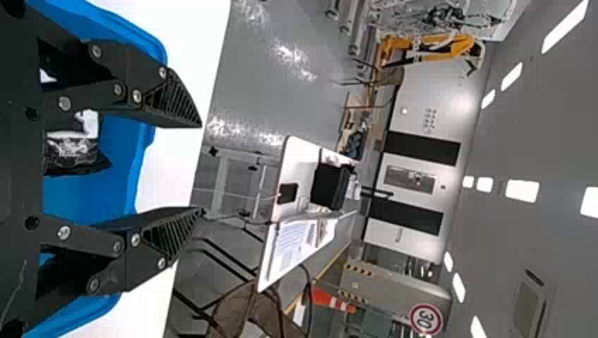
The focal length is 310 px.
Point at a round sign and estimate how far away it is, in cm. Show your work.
Location: (425, 314)
Edge pixels: (409, 319), (442, 319)
Apparent size = 442 - 409 = 33 px
Actual size ≈ 43.5 cm
Distance from the camera = focal length · actual size / apparent size = 310 · 43.5 / 33 = 408.6 cm
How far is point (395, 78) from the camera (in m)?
4.26
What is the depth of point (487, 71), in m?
8.64
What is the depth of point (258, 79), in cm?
216.1
